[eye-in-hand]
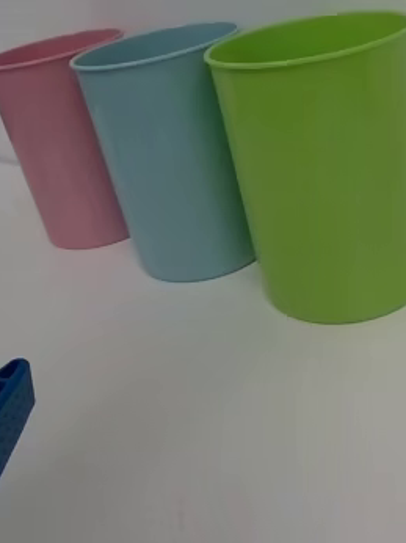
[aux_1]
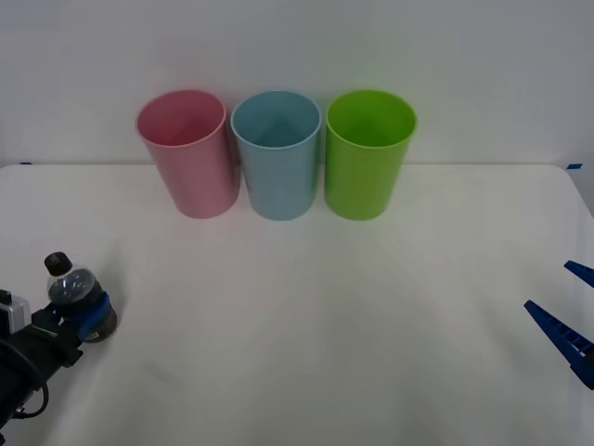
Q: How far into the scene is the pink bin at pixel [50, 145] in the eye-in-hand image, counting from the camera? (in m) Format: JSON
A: {"value_m": 0.664}
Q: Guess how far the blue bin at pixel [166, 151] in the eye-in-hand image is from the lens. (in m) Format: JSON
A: {"value_m": 0.543}
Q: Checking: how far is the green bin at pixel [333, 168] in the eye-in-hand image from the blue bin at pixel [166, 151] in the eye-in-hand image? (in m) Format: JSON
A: {"value_m": 0.169}
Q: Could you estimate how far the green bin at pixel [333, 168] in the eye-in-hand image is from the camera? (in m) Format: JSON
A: {"value_m": 0.435}
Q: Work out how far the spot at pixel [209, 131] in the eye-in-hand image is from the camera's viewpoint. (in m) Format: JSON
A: {"value_m": 0.536}
